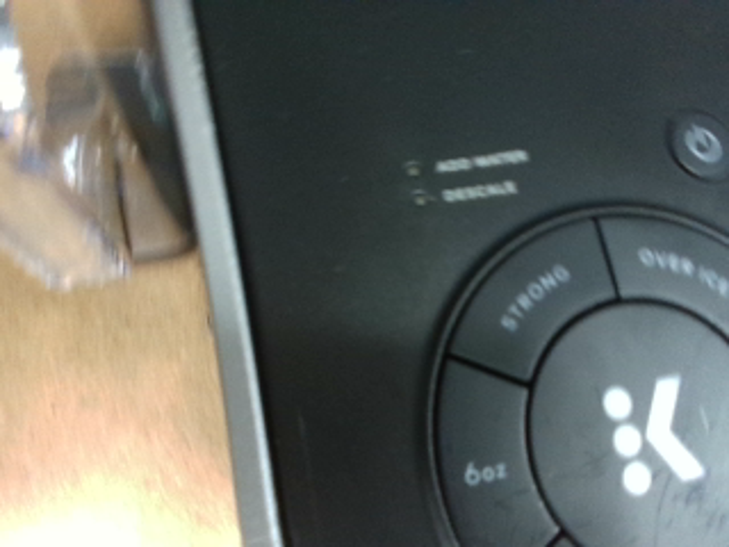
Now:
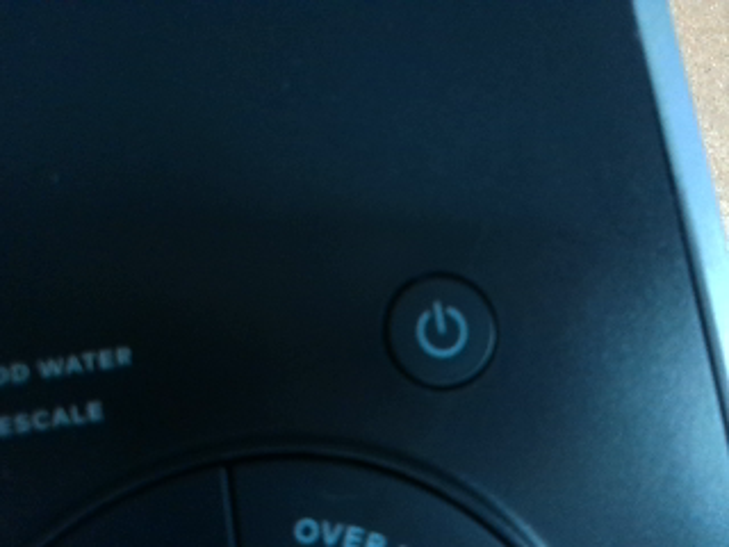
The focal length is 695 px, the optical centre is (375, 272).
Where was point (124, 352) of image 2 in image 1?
[522, 153]
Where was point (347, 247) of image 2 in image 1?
[639, 93]
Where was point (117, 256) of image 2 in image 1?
[508, 97]
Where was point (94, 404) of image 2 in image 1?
[509, 182]
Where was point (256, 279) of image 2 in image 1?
[589, 112]
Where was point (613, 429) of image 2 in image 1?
out of view
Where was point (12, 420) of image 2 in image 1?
[464, 191]
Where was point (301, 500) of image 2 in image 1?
[639, 238]
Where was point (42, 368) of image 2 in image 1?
[477, 161]
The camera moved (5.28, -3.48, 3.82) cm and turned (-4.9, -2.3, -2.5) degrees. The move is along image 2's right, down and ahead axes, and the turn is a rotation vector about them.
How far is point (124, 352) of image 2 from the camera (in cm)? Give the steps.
Match in image 1: (522, 153)
Lens distortion: small
Without the rotation = (522, 153) rotated by (4.9, 2.3, 2.5) degrees = (561, 97)
Parallax in x = 561 - 124 = 437 px
Pixels from centre = 561 - 375 = 186 px
Depth = (focal length * move right - pixels from centre * move ahead) / parallax = (695 * 5.28 - 186 * 3.82) / 437 = (3669.6 - 710.52) / 437 = 2959.08 / 437 = 6.8 cm
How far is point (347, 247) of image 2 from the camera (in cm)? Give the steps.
Match in image 1: (639, 93)
Lens distortion: small
Without the rotation = (639, 93) rotated by (4.9, 2.3, 2.5) degrees = (688, 37)
Parallax in x = 688 - 347 = 341 px
Pixels from centre = 688 - 375 = 313 px
Depth = (focal length * move right - pixels from centre * move ahead) / parallax = (695 * 5.28 - 313 * 3.82) / 341 = (3669.6 - 1195.66) / 341 = 2473.94 / 341 = 7.3 cm
